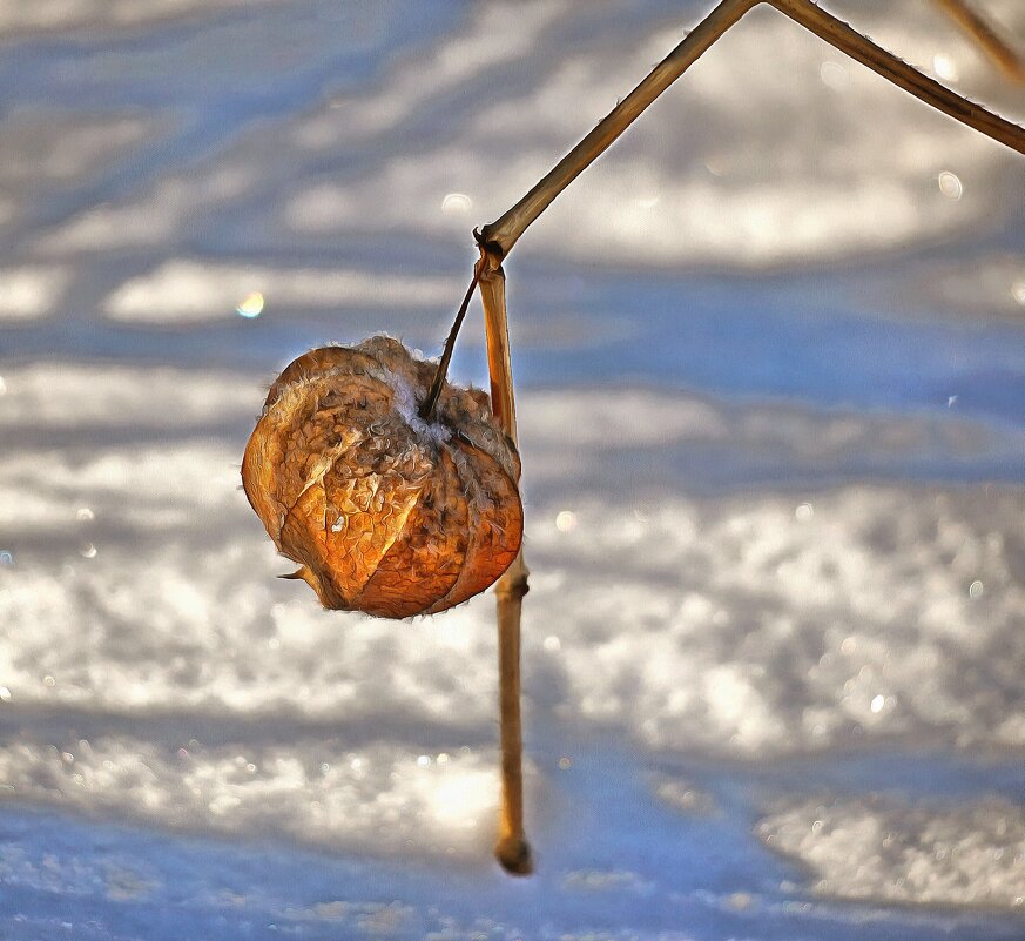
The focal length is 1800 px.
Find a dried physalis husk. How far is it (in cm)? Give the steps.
Location: (383, 483)
Edges: (277, 380), (493, 582)
Size in pixels = sqrt((493 - 277)^2 + (582 - 380)^2) = 296 px
Real size ≈ 4.0 cm
Distance from the camera = focal length * real size / size in pixels = 1800 * 4.0 / 296 = 24.3 cm
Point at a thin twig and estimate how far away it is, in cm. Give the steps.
Location: (506, 586)
Edges: (483, 248), (516, 873)
Size in pixels = sqrt((516 - 483)^2 + (873 - 248)^2) = 626 px
Real size ≈ 9.9 cm
Distance from the camera = focal length * real size / size in pixels = 1800 * 9.9 / 626 = 28.5 cm
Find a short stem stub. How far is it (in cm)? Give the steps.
Location: (447, 351)
Edges: (424, 419), (480, 262)
Size in pixels = sqrt((480 - 424)^2 + (419 - 262)^2) = 167 px
Real size ≈ 2.3 cm
Distance from the camera = focal length * real size / size in pixels = 1800 * 2.3 / 167 = 24.8 cm
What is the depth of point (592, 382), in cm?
34.5
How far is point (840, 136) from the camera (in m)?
0.331
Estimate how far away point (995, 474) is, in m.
0.337
